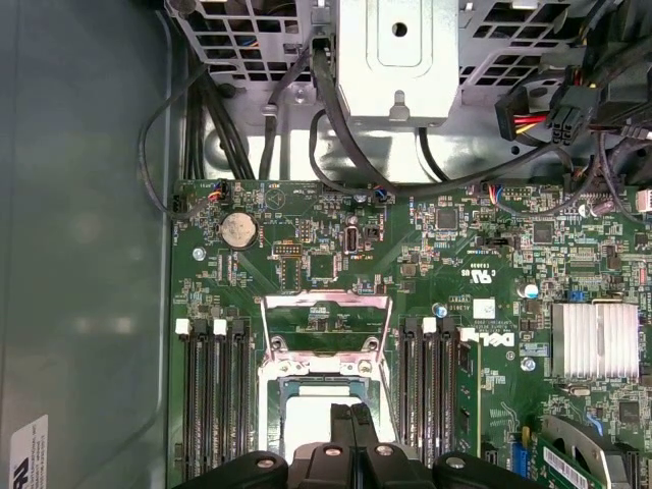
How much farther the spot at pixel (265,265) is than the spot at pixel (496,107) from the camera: 3.3 centimeters.
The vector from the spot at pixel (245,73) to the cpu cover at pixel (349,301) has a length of 14.8 centimeters.
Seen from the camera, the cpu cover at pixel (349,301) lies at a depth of 23.6 centimeters.
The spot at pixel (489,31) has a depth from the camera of 19.0 centimeters.
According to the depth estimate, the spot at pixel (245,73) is 23.8 centimeters from the camera.
